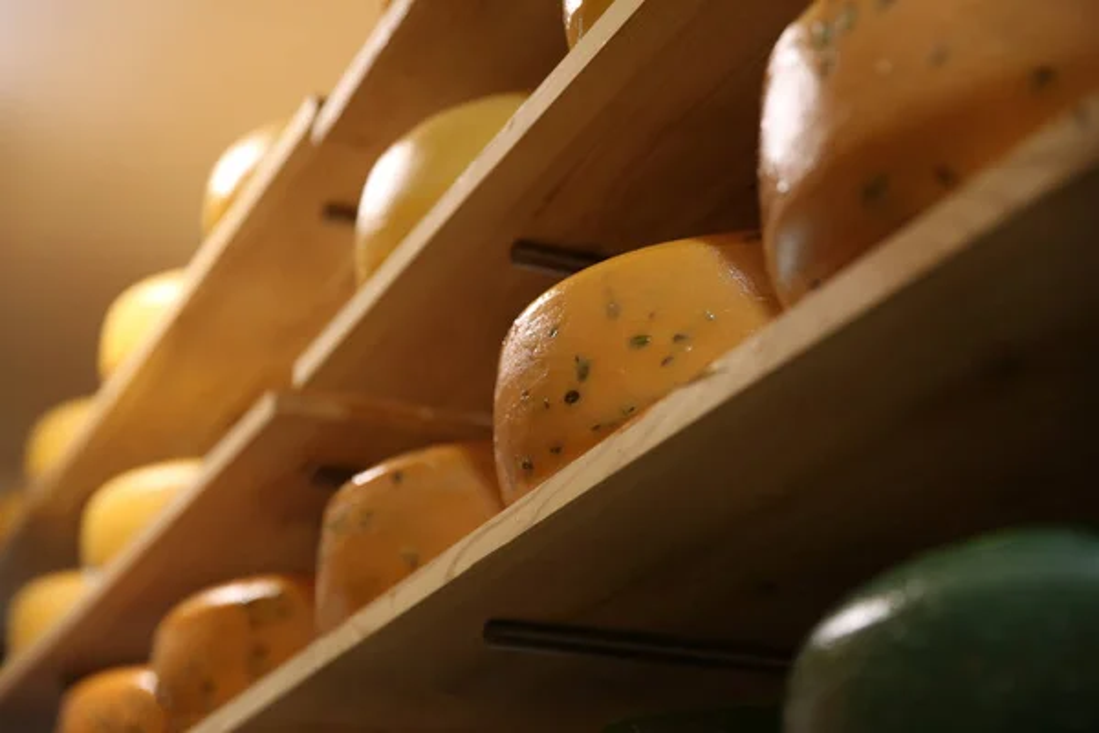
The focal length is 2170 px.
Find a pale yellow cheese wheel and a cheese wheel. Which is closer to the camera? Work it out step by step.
Pale yellow cheese wheel: at (424, 173), depth: about 186.5 cm
Cheese wheel: at (620, 349), depth: about 143.9 cm
Compare the depths: 143.9 < 186.5
Answer: cheese wheel
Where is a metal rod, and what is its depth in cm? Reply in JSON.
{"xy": [631, 645], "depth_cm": 158.9}
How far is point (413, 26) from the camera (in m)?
1.994
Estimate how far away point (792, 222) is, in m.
1.270
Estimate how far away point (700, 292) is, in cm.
143.8
